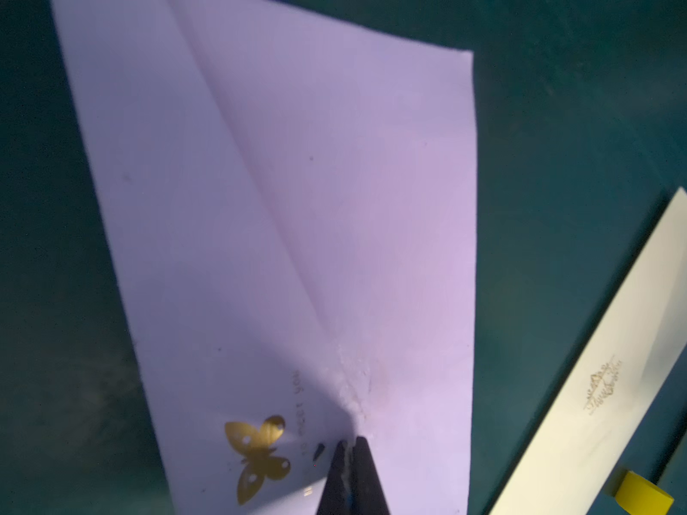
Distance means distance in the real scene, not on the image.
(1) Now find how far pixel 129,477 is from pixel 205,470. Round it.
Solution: 0.02 m.
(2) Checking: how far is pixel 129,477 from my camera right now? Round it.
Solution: 0.09 m.
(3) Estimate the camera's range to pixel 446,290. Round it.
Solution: 0.11 m.
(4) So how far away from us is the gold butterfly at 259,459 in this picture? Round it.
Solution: 0.10 m.
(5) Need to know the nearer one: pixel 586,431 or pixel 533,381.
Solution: Pixel 533,381.
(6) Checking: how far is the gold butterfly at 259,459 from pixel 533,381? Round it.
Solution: 0.14 m.
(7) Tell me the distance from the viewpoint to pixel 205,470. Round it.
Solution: 0.09 m.
